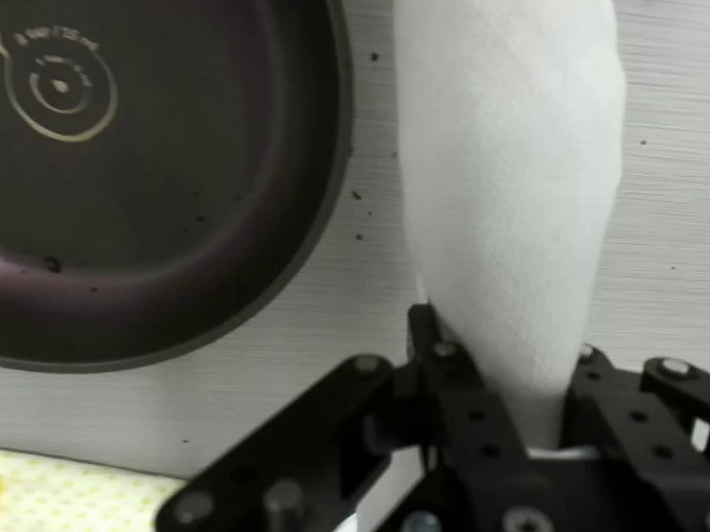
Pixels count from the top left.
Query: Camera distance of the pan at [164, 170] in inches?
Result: Around 13.0 in.
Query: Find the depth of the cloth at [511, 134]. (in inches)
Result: It's about 4.9 in away.
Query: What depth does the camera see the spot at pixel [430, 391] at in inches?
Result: Maybe 4.4 in.
